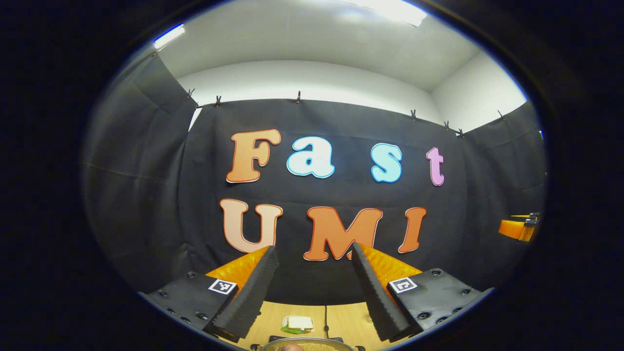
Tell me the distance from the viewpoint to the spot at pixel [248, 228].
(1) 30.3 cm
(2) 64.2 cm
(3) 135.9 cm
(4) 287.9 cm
2

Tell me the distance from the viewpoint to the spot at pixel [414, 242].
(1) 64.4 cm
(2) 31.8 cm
1

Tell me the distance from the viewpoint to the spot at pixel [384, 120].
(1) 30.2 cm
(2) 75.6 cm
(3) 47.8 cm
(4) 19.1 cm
2

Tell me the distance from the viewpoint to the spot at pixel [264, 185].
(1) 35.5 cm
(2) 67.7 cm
2

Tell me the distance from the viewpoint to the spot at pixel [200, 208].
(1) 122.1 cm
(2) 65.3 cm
2

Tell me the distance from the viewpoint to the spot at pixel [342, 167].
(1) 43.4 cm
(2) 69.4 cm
2

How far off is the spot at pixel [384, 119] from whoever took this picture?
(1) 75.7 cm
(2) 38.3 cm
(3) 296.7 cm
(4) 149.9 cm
1

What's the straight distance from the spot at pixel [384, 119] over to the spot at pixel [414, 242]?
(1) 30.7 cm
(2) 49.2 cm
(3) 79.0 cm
3

